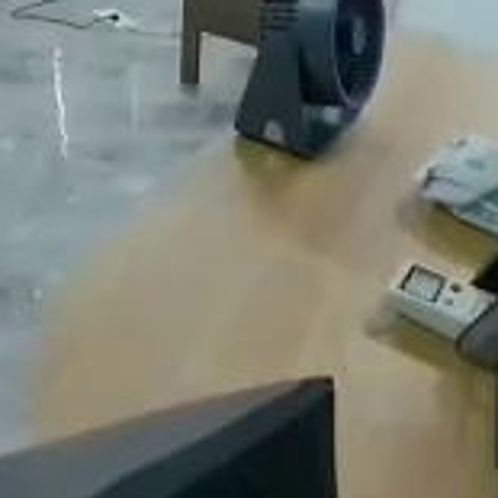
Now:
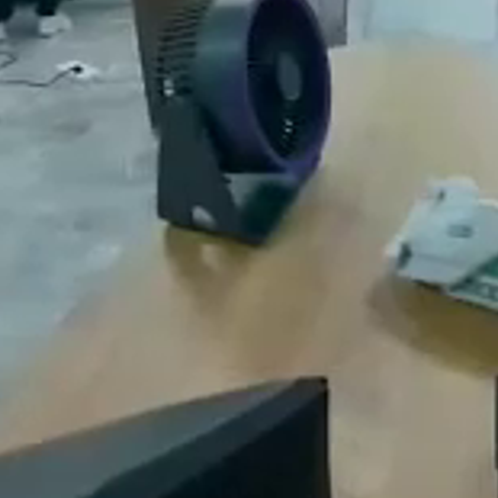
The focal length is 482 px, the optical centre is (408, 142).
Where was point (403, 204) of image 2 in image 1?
[429, 147]
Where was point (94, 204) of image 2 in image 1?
[122, 139]
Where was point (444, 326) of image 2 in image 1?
[451, 239]
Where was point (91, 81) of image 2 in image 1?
[127, 31]
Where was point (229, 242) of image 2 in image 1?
[289, 156]
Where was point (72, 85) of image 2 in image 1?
[108, 31]
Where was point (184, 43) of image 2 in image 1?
out of view
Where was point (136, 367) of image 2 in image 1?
[216, 226]
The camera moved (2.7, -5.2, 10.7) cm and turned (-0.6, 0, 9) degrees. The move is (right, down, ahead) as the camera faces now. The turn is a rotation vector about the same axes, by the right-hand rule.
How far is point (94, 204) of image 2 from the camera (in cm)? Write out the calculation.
Same point in image 1: (122, 139)
Lens distortion: too large to triangulate
Depth: about 109.0 cm
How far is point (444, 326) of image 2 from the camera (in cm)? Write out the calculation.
Same point in image 1: (451, 239)
Lens distortion: too large to triangulate
Depth: about 31.8 cm
